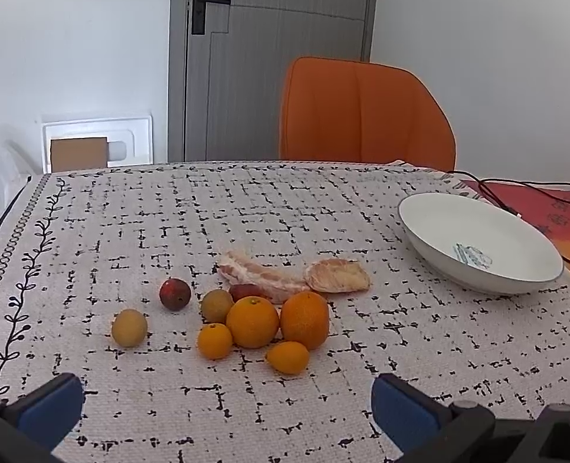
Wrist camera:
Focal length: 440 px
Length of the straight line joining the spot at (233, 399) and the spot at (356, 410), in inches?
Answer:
about 3.2 in
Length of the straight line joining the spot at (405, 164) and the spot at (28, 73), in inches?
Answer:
about 60.3 in
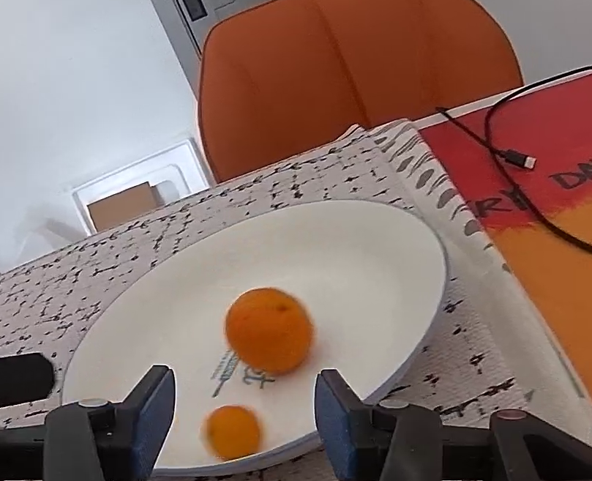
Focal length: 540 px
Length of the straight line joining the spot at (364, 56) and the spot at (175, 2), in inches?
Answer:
about 40.3 in
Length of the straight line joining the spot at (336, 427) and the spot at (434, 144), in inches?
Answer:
about 15.9 in
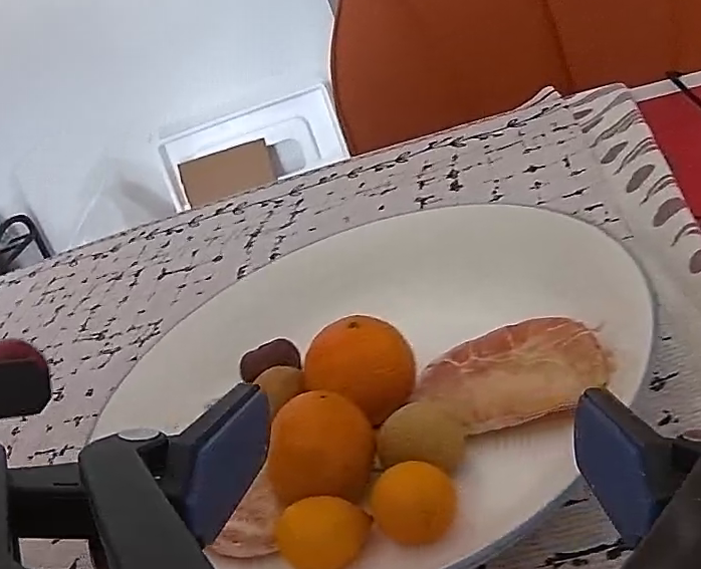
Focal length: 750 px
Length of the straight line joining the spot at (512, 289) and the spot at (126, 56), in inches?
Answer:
about 67.5 in
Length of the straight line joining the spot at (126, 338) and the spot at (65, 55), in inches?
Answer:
about 63.9 in
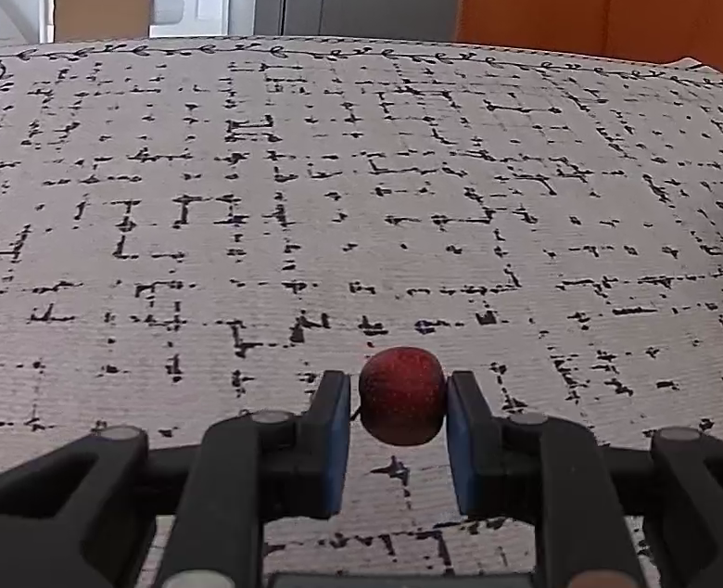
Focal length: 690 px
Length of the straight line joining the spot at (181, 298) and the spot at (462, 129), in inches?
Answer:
about 8.1 in
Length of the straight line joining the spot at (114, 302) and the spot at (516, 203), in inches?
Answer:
about 7.4 in
